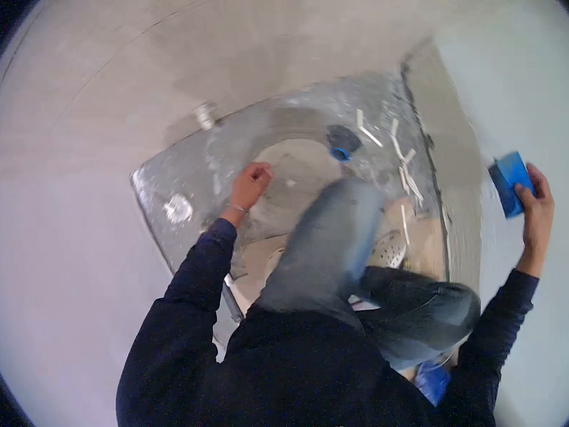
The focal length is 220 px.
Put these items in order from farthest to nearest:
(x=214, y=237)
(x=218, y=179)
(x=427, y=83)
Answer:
(x=218, y=179) > (x=427, y=83) > (x=214, y=237)

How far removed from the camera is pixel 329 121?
1.997 ft

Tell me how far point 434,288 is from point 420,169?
0.44m

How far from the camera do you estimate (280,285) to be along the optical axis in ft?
1.38

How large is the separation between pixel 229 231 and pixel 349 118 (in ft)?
1.59

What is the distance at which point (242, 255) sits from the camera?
0.73 m

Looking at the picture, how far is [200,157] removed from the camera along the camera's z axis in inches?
26.06

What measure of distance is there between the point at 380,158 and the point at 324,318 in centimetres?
50.7

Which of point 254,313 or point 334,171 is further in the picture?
point 334,171

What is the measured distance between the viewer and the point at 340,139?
2.025 ft

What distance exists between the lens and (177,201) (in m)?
0.69

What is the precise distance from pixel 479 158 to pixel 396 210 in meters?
0.35

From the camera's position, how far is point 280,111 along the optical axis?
0.61 m

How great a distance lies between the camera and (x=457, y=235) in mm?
586

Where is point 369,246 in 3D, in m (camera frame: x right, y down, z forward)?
(0.184, 0.072, 0.452)

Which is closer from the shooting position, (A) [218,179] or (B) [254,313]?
(B) [254,313]

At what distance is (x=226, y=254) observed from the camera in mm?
401

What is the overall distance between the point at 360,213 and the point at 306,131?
12.93 inches

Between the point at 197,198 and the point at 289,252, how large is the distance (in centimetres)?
41.1

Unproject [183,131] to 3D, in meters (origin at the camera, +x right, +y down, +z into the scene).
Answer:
(-0.313, -0.248, 0.590)

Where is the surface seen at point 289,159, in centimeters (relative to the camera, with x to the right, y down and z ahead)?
(1.4, -15.3, 61.6)

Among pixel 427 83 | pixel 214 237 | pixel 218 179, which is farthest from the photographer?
pixel 218 179
